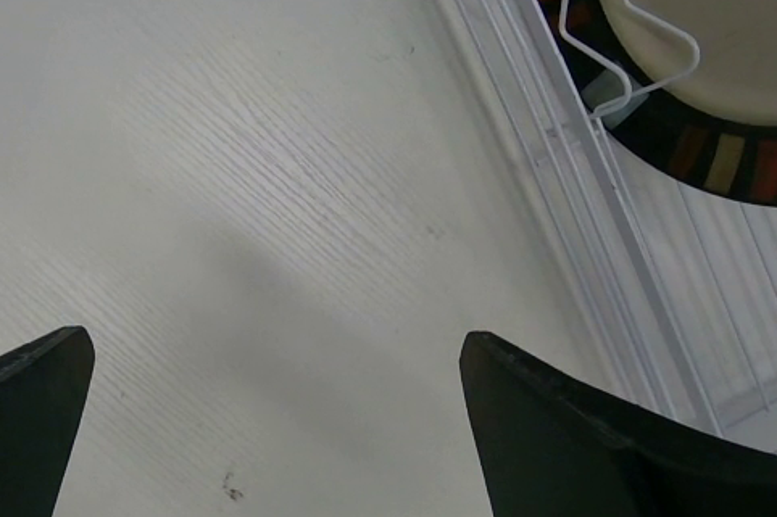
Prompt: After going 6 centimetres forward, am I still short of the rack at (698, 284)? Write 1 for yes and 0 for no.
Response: 1

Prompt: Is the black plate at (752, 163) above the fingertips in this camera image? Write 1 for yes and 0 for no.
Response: 1

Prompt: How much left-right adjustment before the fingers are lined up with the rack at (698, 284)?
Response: Right: 9.6 inches

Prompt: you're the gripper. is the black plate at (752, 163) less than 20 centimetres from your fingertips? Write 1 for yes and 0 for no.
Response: 0

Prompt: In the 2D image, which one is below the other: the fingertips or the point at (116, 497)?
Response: The point at (116, 497)

